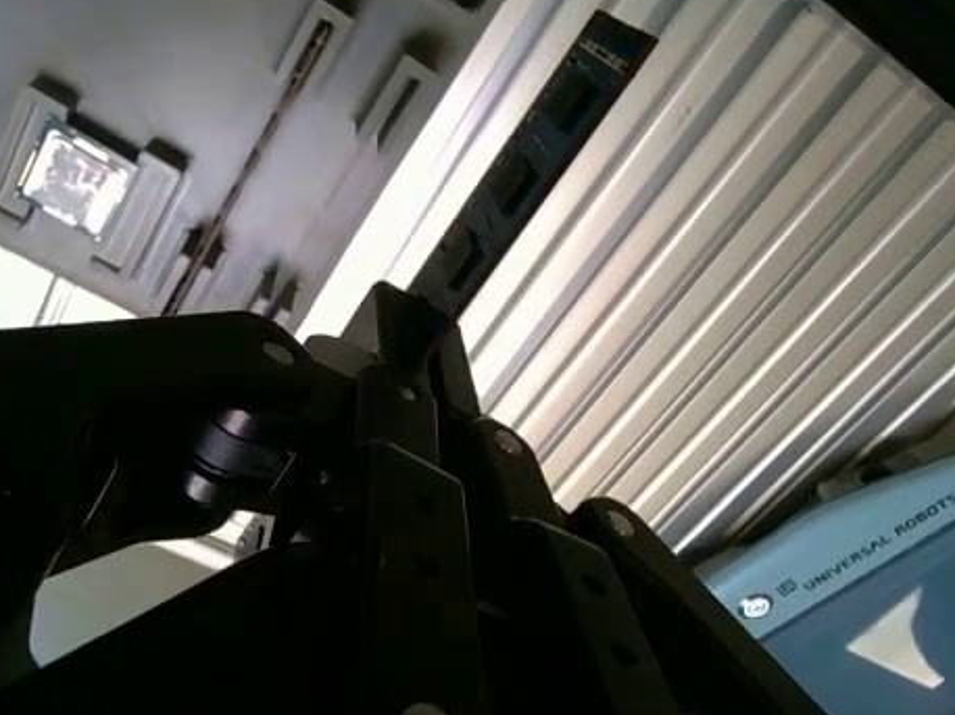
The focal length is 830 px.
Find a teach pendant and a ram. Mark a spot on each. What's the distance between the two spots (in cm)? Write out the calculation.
Teach pendant: at (878, 620), depth: about 41.6 cm
Ram: at (545, 140), depth: about 13.7 cm
Gap in the image plane: about 28.2 cm
Depth gap = 41.6 - 13.7 = 27.9 cm
Straight-line distance = sqrt(gap in the image plane^2 + depth gap^2) = sqrt(28.2^2 + 27.9^2) = 39.7 cm
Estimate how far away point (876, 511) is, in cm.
37.8
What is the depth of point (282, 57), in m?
0.30
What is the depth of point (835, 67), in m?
0.32
